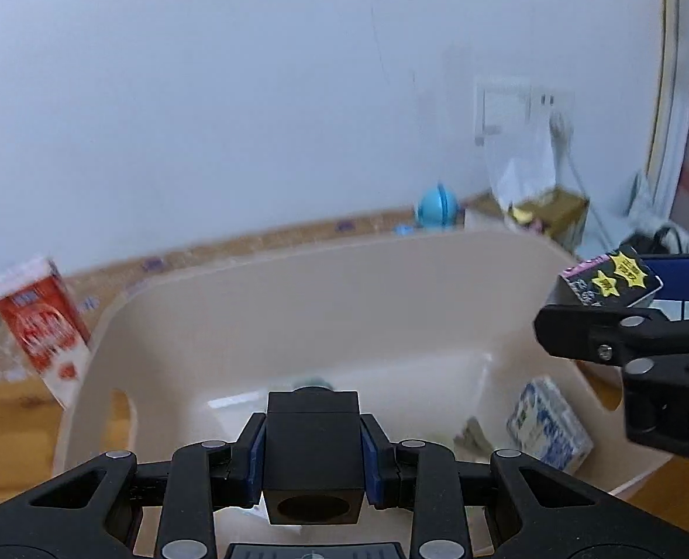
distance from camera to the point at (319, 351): 12.6 in
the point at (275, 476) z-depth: 4.5 in
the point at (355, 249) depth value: 11.2 in
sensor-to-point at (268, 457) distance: 4.7 in
